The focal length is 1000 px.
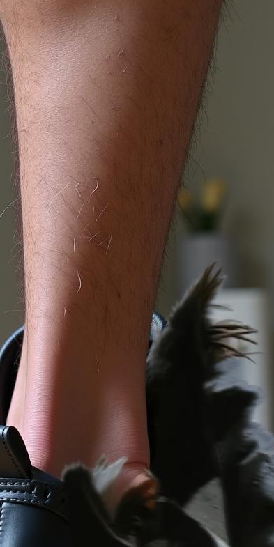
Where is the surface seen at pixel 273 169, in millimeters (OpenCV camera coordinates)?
(609, -462, 4501)

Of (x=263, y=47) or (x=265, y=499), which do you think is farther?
(x=263, y=47)

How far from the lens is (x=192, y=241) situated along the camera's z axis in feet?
13.8

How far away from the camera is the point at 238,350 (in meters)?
0.56

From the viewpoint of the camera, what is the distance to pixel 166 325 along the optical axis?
0.55 m

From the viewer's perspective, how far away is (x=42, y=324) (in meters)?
0.50

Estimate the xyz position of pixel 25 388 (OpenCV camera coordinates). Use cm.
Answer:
(-6, 6, 52)

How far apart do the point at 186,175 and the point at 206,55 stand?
8 cm

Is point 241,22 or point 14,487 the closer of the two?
point 14,487

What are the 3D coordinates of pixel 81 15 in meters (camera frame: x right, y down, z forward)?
(-0.03, -0.13, 0.50)

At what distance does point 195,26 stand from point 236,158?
4.12m

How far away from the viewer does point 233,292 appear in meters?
3.85

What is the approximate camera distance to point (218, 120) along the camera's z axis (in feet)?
15.1

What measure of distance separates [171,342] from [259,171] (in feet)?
13.3

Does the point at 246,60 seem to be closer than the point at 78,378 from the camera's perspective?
No

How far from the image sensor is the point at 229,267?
13.8 feet

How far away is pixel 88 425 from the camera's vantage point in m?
0.49

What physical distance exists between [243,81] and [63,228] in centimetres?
417

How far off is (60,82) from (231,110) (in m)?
4.17

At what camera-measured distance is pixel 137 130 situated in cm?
50

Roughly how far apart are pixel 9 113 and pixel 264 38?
4077mm
